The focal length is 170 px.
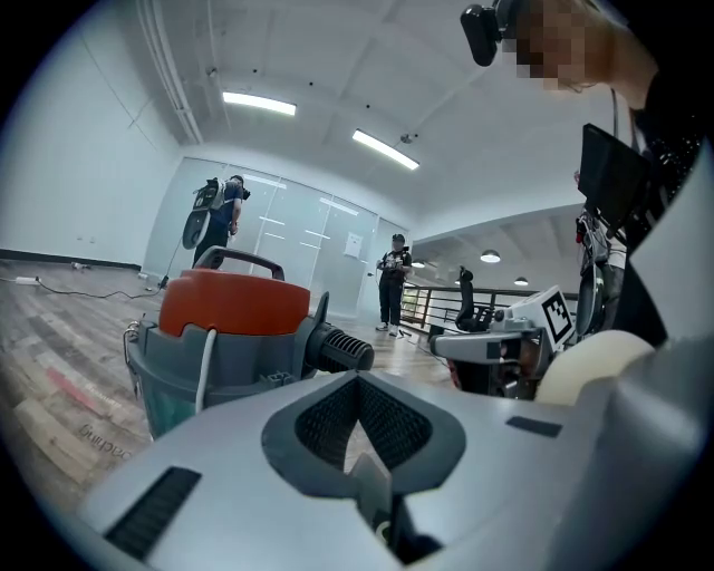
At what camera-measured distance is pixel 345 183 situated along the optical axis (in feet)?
11.173

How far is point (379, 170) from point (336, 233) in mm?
2027

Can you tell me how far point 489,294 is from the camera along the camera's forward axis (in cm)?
257.6

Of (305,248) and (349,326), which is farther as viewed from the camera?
(305,248)

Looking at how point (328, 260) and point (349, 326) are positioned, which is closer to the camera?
point (349, 326)

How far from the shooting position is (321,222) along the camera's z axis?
3.250m

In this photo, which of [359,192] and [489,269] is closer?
[359,192]

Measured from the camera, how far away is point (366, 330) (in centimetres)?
252.8

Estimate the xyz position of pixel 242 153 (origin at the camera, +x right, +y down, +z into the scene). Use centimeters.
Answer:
(-232.6, -273.2, 250.8)

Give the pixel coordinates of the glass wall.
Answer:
(334, 265)

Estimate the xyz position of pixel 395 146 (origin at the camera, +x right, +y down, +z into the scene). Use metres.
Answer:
(0.784, -2.826, 2.771)

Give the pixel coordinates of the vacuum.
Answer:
[230,329]

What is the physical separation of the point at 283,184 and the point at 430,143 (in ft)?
10.197

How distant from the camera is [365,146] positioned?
305.1 centimetres

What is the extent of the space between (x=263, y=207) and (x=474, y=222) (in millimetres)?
3977

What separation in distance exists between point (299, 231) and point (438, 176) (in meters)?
3.510

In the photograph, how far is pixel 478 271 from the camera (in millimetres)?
4735

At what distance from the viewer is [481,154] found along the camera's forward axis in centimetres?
245.4

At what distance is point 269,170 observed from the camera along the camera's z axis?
2.768 metres
